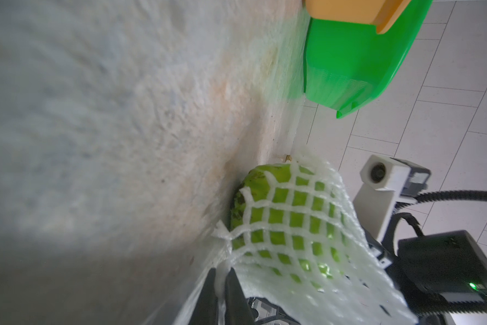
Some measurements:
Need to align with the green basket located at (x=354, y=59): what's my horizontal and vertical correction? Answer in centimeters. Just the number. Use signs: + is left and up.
-14.8, +9.8

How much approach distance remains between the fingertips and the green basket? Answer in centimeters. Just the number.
17.3

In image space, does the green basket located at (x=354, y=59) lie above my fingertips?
yes

